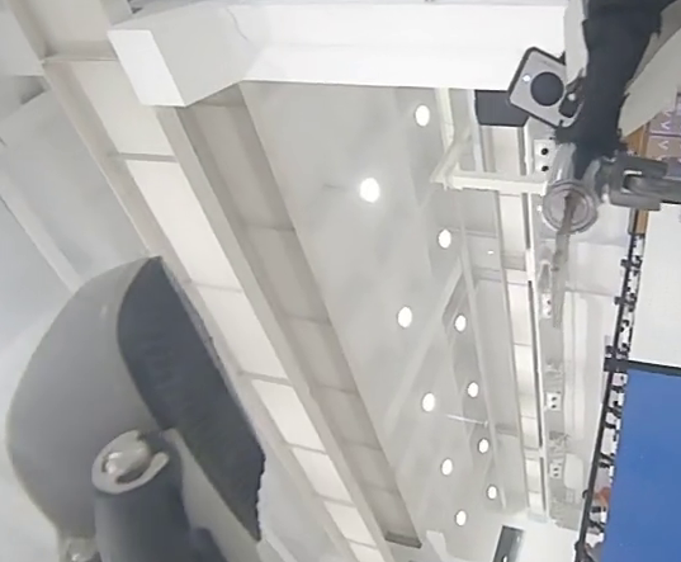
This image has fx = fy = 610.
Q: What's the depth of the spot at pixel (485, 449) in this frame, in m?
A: Approximately 7.28 m.
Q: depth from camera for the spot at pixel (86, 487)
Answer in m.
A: Approximately 0.09 m.
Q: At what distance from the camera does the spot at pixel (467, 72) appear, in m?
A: Approximately 4.02 m.
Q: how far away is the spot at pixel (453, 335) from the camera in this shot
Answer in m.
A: Approximately 7.30 m.
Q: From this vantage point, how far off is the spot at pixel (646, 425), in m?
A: Approximately 2.52 m.
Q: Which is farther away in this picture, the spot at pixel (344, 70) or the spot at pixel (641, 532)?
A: The spot at pixel (344, 70).
